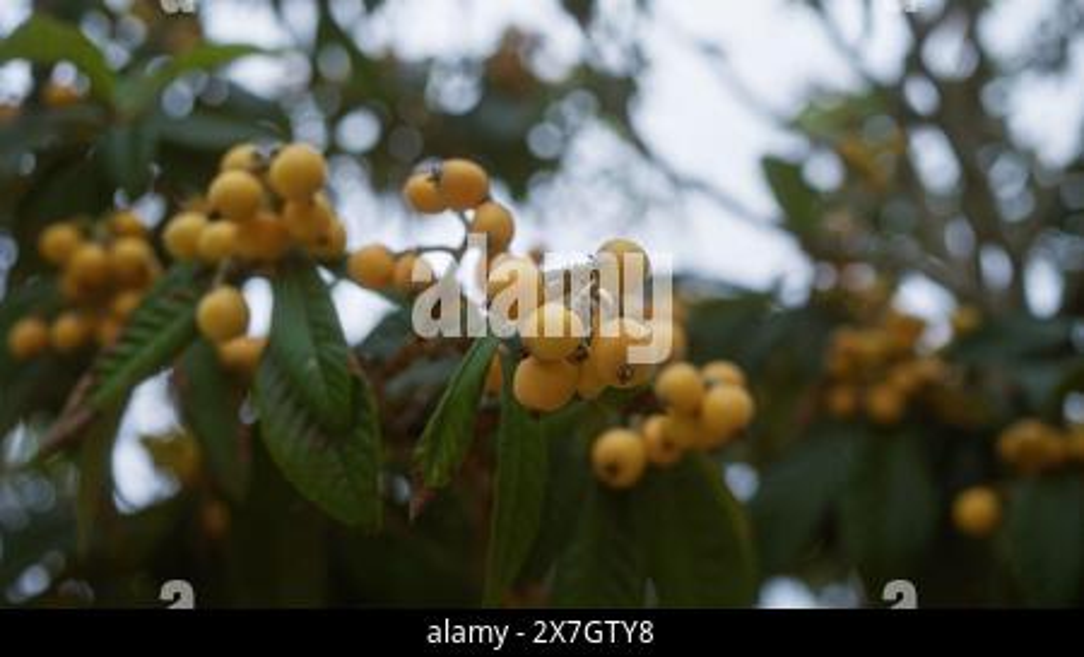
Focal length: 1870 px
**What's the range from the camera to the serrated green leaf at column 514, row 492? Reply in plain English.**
I'd say 1.036 meters.

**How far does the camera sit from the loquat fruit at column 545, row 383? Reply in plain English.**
Depth: 1.009 meters.

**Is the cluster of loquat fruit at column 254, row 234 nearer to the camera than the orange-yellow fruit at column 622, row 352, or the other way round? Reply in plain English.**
The orange-yellow fruit is nearer.

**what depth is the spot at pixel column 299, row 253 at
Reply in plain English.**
1.174 meters, roughly.

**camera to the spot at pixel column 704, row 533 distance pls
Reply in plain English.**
Roughly 1.202 meters from the viewpoint.

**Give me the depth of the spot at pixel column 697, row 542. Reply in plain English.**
Close to 1.200 meters.

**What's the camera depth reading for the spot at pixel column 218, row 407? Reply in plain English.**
The camera is 1.323 meters from the spot at pixel column 218, row 407.

